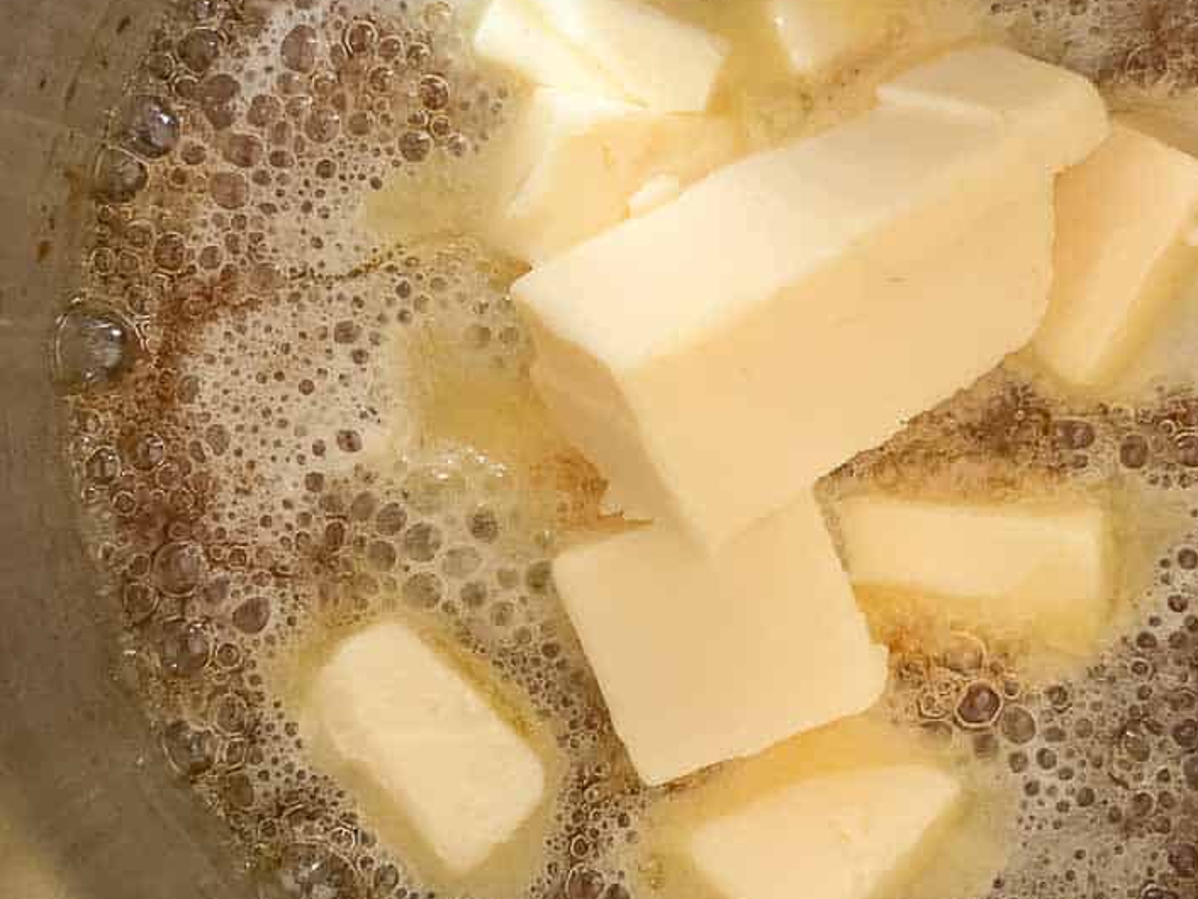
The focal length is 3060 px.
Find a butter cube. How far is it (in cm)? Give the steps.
Pixel: (808, 299)
Opposite edges: (574, 440), (1107, 119)
Size in pixels = sqrt((1107 - 574)^2 + (440 - 119)^2) = 622 px
True size ≈ 6.6 cm
Distance = focal length * true size / size in pixels = 3060 * 6.6 / 622 = 32.5 cm
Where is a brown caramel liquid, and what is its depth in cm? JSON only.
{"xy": [460, 499], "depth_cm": 35.3}
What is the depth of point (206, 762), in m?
0.34
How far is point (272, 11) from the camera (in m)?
0.35
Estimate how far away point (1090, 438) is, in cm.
35.4
